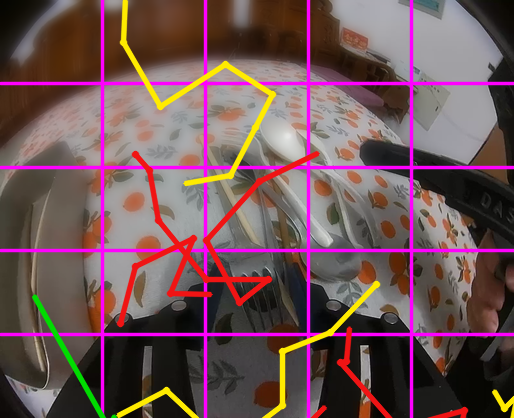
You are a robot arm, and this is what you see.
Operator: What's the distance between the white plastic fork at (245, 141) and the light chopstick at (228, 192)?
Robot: 3.1 inches
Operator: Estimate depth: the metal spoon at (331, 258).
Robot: 5.4 inches
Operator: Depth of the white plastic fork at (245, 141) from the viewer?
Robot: 8.1 inches
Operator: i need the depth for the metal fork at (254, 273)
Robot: 4.6 inches
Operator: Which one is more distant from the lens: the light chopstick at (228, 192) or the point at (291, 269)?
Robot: the light chopstick at (228, 192)
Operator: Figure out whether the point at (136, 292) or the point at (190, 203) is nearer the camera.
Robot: the point at (136, 292)
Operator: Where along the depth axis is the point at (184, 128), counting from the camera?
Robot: 8.4 inches
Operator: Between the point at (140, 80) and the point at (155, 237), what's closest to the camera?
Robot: the point at (155, 237)
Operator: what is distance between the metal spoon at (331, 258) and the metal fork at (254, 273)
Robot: 2.4 inches
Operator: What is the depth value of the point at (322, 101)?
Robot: 12.8 inches
